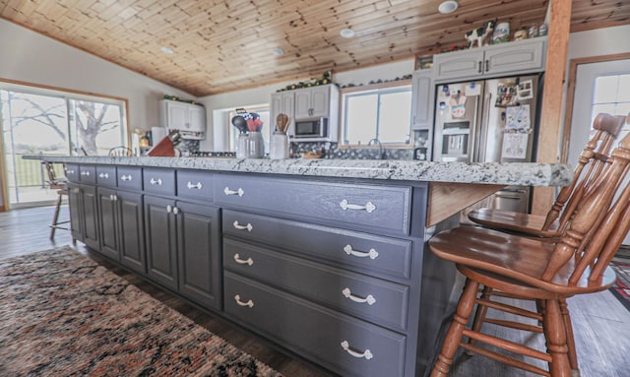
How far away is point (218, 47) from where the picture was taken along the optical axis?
4770 mm

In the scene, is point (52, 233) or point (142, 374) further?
point (52, 233)

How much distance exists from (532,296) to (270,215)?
937mm

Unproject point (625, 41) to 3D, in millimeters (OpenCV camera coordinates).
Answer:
(3412, -1611, 2986)

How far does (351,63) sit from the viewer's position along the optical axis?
4.57 metres

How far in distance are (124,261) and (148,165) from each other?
91cm

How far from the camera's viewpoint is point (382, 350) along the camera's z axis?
3.02 ft

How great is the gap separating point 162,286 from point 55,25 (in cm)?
570

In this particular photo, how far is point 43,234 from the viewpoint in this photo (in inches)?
129

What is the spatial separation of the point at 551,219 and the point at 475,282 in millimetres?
805

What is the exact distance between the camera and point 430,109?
3301 mm

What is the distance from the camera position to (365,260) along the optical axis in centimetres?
93

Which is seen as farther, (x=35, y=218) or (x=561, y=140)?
(x=35, y=218)

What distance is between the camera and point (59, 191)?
3047mm

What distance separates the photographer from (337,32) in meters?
3.88

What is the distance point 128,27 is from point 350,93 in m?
3.85

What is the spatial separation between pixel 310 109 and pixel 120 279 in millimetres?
3637

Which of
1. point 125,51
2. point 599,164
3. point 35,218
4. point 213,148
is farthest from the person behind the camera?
point 213,148

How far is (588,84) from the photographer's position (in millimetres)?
3154

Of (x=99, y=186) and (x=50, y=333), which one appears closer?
(x=50, y=333)

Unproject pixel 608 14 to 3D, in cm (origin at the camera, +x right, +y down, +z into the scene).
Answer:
(315, -187, 292)

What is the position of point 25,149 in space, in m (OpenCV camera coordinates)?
(-5.40, -0.73, 5.06)

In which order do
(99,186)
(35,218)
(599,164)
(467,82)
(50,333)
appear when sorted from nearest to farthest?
1. (599,164)
2. (50,333)
3. (99,186)
4. (467,82)
5. (35,218)
